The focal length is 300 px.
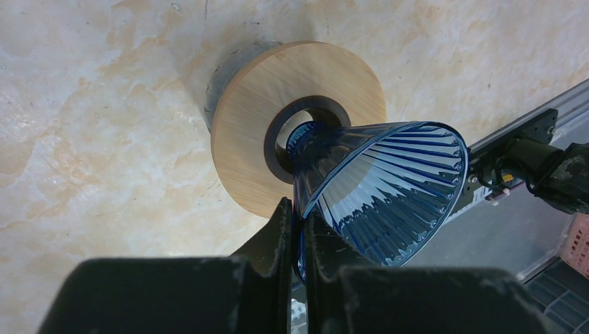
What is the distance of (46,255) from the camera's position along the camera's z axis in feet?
0.865

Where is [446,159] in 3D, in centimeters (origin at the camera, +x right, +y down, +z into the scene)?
(7.3, -0.4, 14.8)

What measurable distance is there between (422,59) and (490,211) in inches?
15.02

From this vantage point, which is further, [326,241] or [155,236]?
[155,236]

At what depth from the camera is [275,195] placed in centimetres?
20.0

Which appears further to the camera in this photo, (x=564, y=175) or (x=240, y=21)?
(x=564, y=175)

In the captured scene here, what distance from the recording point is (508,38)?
37.6 cm

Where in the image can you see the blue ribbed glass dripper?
[378,188]

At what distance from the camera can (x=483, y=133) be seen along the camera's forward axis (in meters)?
0.447

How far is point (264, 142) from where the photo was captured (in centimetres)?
17.8

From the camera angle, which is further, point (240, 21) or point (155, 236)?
point (155, 236)

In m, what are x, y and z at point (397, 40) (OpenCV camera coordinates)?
(0.102, -0.131, 0.310)

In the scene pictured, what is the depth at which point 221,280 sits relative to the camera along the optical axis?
3.8 cm

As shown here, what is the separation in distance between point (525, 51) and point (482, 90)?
0.078 metres

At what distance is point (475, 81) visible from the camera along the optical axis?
38.7cm

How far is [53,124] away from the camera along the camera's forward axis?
0.725 ft

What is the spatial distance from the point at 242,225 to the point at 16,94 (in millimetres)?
220

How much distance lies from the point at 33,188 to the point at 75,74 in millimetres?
99
